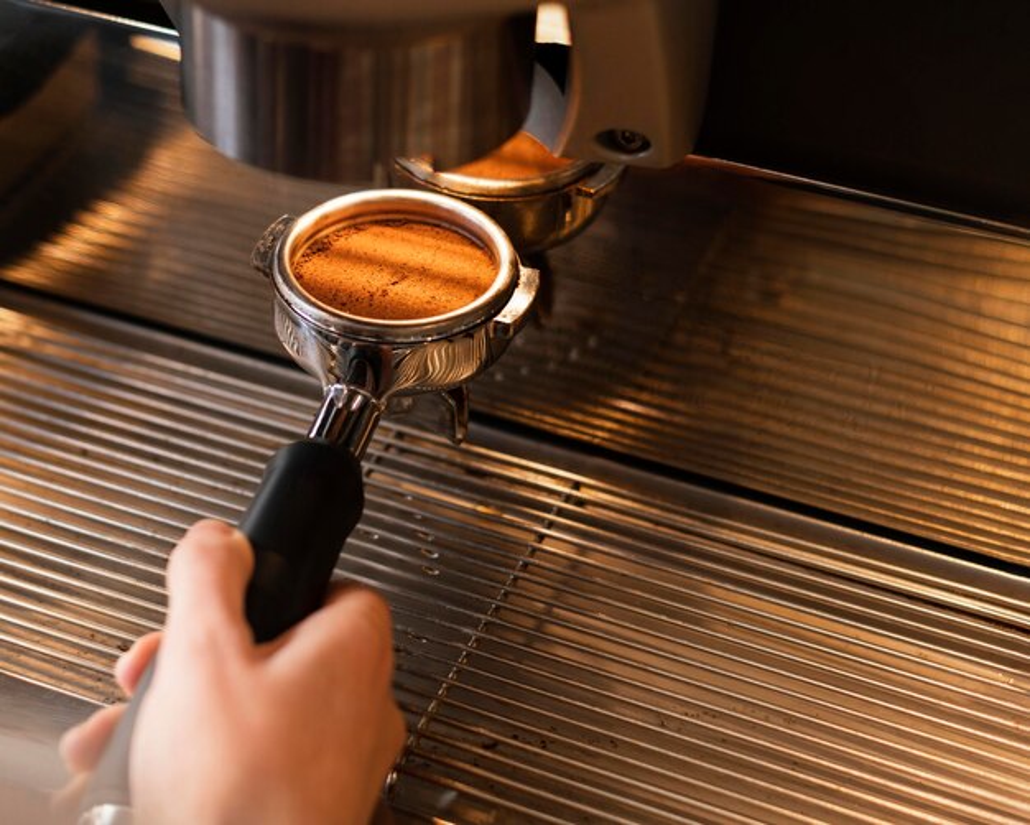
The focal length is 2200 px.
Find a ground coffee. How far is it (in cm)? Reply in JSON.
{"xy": [395, 270], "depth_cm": 63.0}
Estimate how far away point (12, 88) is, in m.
0.704
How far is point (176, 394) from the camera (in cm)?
72.5
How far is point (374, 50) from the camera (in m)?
0.493
